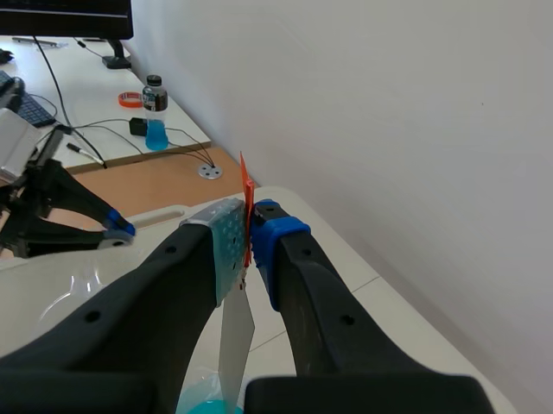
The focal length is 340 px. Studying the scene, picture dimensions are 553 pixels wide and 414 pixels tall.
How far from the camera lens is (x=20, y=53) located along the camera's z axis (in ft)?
4.450

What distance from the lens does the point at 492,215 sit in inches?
20.50

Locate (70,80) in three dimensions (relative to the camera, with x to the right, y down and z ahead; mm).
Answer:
(-805, -475, 1273)

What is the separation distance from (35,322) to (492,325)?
26.57 inches

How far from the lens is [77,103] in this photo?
45.59 inches

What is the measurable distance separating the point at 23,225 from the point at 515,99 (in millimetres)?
578

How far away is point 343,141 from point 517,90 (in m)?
0.328

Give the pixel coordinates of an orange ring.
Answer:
[130,98]

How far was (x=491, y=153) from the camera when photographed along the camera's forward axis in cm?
49.9

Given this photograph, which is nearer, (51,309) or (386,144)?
(51,309)

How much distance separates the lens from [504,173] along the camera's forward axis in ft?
1.617

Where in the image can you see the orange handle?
(250, 191)

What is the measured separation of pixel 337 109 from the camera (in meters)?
0.708

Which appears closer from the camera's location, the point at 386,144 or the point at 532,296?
the point at 532,296

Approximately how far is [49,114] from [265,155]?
0.708 m

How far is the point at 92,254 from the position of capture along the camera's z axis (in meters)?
0.475

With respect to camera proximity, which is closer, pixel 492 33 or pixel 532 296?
pixel 492 33

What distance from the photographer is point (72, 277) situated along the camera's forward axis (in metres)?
0.443

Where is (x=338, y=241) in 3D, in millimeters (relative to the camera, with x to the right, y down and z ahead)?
(99, 65, 592)
